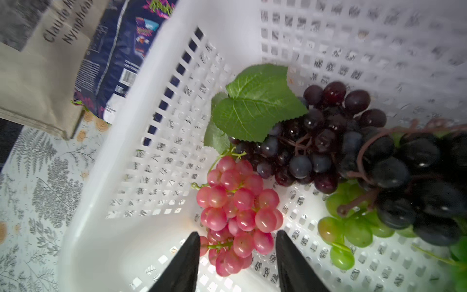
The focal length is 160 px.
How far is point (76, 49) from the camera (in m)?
0.27
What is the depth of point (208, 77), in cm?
15.8
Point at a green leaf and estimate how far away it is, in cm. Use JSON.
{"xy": [263, 102], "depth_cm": 13.7}
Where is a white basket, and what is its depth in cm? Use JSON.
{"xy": [388, 47], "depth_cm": 11.0}
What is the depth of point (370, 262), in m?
0.15
